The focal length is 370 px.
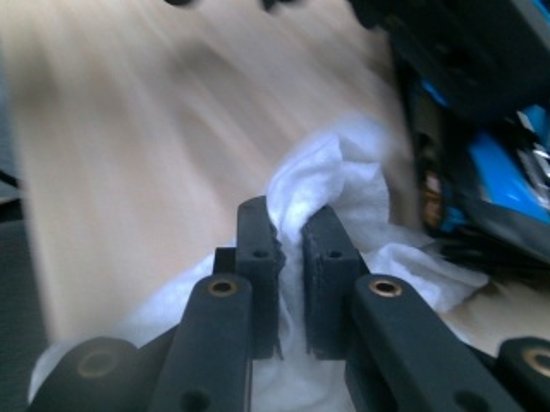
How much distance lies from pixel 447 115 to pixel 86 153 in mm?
134

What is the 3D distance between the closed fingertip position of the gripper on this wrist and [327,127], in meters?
0.054

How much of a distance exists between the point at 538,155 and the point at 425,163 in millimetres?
27

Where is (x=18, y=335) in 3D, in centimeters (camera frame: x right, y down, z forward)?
(-15.8, 8.0, 21.7)

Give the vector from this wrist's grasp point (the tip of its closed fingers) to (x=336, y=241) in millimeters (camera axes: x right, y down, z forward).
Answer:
(11, -1, -36)

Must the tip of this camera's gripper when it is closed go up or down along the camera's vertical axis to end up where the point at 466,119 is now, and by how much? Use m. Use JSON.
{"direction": "up", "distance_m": 0.030}

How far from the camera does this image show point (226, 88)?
163 millimetres

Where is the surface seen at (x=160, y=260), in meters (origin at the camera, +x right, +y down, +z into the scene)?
(-0.038, 0.018, 0.122)

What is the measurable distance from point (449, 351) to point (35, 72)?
0.720ft

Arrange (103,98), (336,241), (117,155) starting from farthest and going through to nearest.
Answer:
1. (103,98)
2. (117,155)
3. (336,241)

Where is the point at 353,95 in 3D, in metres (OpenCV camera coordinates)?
(0.031, -0.045, 0.153)

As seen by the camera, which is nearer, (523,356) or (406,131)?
(523,356)

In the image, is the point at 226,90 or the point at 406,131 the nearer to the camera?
the point at 406,131

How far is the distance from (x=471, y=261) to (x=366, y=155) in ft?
0.168

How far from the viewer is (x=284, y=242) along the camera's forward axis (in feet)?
0.282

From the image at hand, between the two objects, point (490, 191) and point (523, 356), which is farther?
point (490, 191)

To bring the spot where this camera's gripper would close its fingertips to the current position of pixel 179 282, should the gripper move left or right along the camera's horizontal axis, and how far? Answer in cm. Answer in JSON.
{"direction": "left", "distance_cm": 2.9}

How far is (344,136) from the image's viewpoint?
0.141 m

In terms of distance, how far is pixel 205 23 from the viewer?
0.193 metres

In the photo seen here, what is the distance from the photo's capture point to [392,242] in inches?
3.96

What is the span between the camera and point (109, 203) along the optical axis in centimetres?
13.6

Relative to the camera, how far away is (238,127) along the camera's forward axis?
15.0cm

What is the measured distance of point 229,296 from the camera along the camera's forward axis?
6.2 centimetres

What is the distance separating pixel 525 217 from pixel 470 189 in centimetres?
1.2

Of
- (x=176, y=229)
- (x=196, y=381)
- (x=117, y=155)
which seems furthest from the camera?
(x=117, y=155)

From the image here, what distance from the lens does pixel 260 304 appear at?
0.073 meters
